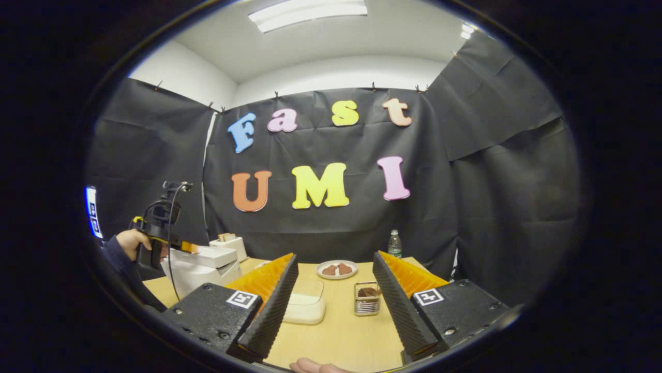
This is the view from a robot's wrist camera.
In this image, which is closer: the spot at (414, 254) or the chopstick holder located at (366, 300)? The chopstick holder located at (366, 300)
Could you check if the spot at (282, 263) is closer to the camera than 200 mm? Yes
What is the depth value of the spot at (199, 226)? 872 mm
